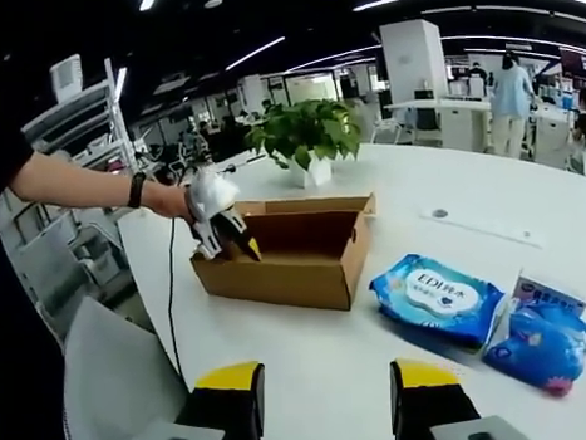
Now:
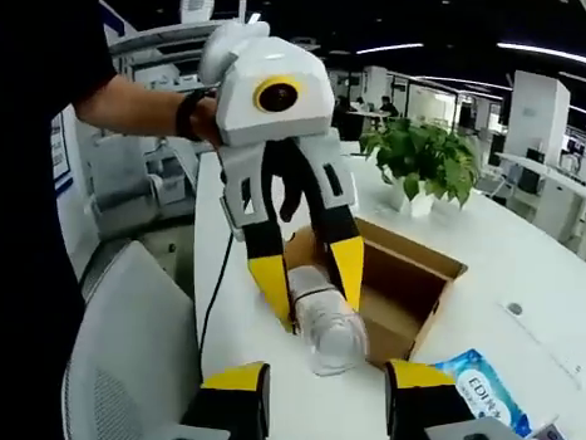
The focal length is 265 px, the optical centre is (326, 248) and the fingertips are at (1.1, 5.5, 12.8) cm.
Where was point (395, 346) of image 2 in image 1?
[328, 276]
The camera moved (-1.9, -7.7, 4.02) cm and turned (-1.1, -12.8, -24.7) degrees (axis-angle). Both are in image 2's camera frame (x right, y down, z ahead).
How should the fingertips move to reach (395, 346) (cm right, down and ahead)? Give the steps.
Same point in image 1: (328, 276)
Lens distortion: too large to triangulate
Estimated depth ~ 31.6 cm
Right of the camera ~ 9.0 cm
Down from the camera ~ 12.6 cm
Offset = (right, down, depth) - fingertips = (9.0, 12.6, 31.6) - (1.1, 5.5, 12.8) = (7.9, 7.1, 18.8) cm
Is that point where the fingertips would close? no
